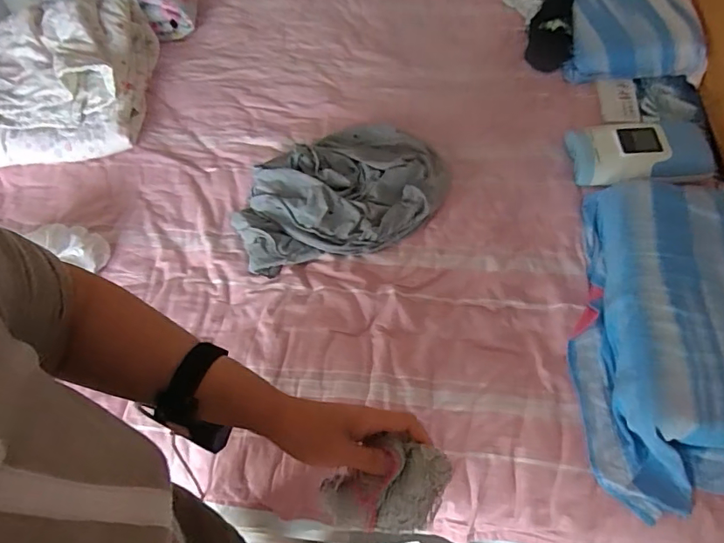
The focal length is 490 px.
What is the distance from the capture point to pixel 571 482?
0.792m

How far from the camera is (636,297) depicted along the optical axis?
0.907 meters

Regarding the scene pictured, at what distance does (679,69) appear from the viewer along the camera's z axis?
1.370 metres

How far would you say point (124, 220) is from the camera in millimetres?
1151

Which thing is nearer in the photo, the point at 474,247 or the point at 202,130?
the point at 474,247

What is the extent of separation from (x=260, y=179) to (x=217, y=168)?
0.546 ft

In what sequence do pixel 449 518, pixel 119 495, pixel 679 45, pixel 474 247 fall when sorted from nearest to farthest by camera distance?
pixel 119 495, pixel 449 518, pixel 474 247, pixel 679 45

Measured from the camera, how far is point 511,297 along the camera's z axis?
1.011 metres

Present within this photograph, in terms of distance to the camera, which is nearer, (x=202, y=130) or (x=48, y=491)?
(x=48, y=491)

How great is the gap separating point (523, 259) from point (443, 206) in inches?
8.27

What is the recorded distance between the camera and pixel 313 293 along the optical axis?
101.9 cm

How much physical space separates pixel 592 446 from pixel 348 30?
4.383 ft

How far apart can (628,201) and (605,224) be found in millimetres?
68

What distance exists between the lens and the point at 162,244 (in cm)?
110.0

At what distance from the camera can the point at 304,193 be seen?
42.72 inches

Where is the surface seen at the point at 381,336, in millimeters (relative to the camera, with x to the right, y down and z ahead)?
(38, 130, 960)

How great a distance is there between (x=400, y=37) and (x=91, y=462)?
1.482 metres

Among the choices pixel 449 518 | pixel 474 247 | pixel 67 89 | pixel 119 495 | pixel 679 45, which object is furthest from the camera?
pixel 679 45

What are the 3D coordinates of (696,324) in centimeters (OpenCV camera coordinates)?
(57.7, 9.2, 84.0)

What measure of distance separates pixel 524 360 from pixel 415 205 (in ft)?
1.353

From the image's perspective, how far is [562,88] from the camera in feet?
4.318

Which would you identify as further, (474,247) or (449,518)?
(474,247)

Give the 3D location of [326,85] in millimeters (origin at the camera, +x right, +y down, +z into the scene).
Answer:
(-99, -509, 1372)
